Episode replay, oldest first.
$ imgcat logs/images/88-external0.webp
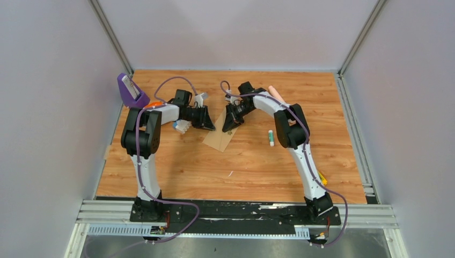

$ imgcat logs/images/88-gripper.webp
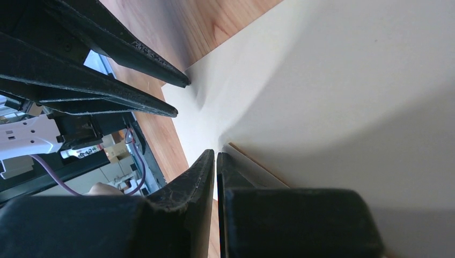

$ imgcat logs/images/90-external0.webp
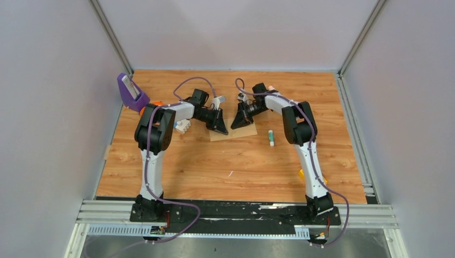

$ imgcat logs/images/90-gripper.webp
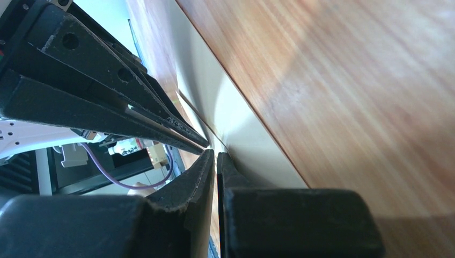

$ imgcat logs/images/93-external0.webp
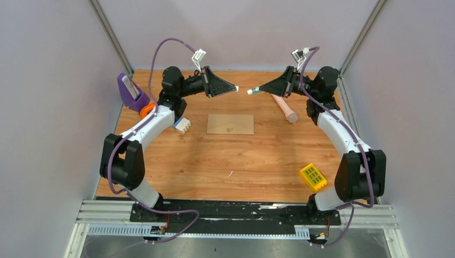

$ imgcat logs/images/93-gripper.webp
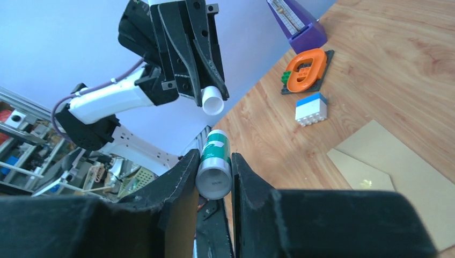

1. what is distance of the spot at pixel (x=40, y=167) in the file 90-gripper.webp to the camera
155.9 in.
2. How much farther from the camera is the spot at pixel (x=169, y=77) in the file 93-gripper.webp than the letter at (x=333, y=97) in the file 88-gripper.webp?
8.5 in.
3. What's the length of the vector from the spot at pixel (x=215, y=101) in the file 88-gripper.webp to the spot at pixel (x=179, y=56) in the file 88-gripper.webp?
2.0 in.
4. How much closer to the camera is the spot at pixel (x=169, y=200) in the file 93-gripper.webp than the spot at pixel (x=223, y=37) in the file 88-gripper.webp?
1.4 in.
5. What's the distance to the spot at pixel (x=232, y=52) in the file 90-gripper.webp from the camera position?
3.9 in.
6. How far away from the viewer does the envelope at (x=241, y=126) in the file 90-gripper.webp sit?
4.5 in.
